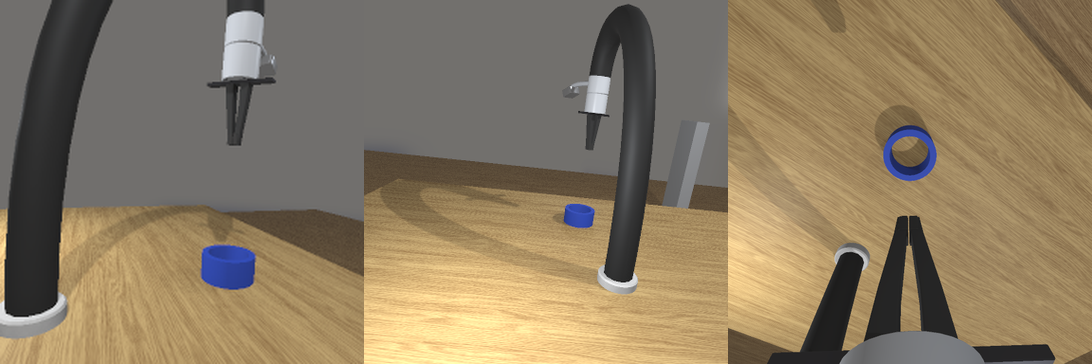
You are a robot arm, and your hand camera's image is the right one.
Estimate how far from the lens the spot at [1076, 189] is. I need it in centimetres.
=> 45.5
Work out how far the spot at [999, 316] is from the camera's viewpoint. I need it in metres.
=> 0.648
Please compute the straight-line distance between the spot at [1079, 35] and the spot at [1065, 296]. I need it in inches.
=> 48.7
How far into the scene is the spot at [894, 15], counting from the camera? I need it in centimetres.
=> 32.7
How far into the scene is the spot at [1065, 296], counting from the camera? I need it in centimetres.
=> 60.7
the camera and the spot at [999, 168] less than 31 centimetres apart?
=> no
